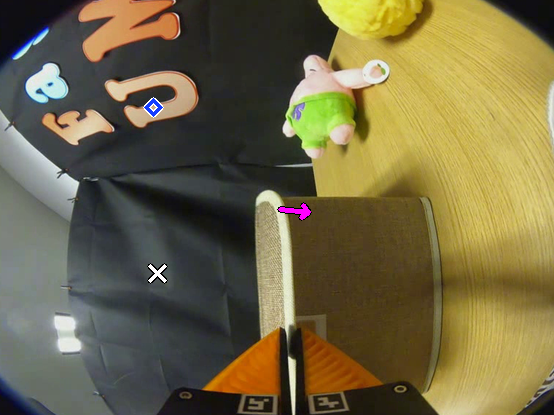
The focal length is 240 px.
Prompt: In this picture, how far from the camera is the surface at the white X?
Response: The distance between the lens and the surface at the white X is 931mm.

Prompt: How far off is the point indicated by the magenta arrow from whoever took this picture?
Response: Relative to the camera, the point indicated by the magenta arrow sits at a depth of 192mm.

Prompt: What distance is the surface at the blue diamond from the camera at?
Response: The surface at the blue diamond sits 761mm from the camera.

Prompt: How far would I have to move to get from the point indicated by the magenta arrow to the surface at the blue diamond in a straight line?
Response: distance from the point indicated by the magenta arrow to the surface at the blue diamond is roughly 886mm

